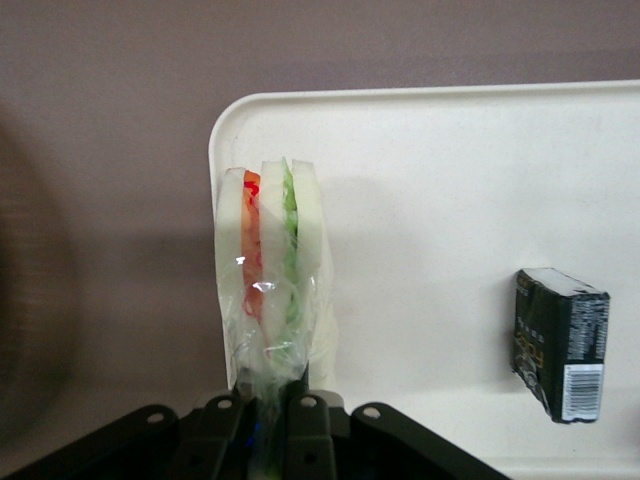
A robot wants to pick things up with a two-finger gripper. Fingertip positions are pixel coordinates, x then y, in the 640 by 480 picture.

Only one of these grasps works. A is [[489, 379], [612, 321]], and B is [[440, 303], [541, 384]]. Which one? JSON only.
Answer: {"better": "A", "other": "finger_hits_object"}

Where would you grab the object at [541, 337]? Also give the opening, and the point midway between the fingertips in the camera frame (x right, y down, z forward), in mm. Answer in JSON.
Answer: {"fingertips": [[489, 313], [611, 361]], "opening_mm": 84, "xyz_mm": [142, 58, 240]}

